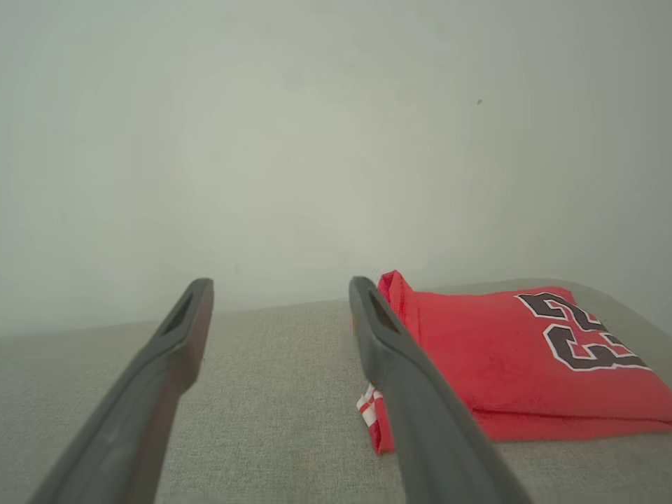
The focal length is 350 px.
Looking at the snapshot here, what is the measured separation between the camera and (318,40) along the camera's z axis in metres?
0.424

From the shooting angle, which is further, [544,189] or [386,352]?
[544,189]

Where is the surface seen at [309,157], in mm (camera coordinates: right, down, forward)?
(-38, -133, 480)

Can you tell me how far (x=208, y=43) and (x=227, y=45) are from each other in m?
0.025

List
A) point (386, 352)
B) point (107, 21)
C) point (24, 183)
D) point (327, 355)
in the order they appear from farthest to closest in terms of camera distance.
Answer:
point (24, 183), point (107, 21), point (327, 355), point (386, 352)

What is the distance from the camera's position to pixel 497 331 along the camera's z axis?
0.919ft

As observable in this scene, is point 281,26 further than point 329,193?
No

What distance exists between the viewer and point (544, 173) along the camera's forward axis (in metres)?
0.507

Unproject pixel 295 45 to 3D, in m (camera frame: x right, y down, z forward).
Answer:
(-0.051, -0.260, 0.424)

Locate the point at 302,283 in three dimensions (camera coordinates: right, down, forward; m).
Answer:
(-0.056, 0.052, 0.558)

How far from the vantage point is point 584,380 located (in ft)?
0.813

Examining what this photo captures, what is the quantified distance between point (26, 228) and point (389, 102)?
1.929ft

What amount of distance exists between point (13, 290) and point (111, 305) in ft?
0.591

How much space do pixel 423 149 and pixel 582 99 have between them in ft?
0.674

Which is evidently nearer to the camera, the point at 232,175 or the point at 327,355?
the point at 327,355

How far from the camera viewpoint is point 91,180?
0.469 m

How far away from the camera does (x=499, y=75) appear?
1.486 ft

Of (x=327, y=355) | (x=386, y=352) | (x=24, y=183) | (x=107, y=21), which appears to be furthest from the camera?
(x=24, y=183)

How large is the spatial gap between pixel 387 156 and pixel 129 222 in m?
0.399

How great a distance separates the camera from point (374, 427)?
0.745ft

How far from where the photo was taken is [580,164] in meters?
0.504

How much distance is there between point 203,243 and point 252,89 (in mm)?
238

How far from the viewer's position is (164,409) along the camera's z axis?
67 mm
